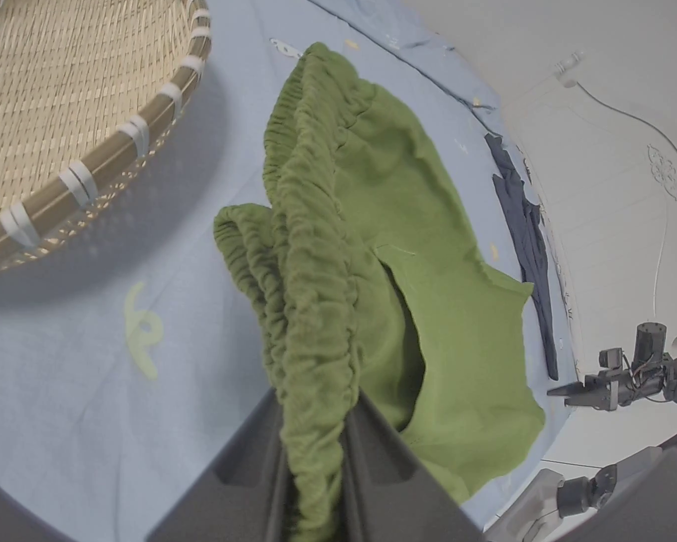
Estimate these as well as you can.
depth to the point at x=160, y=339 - 122 millimeters
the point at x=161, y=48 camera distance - 124 millimeters
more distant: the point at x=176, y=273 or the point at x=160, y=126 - the point at x=176, y=273
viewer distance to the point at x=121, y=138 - 68 millimeters
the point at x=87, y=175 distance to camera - 62 millimeters
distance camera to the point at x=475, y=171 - 508 millimeters
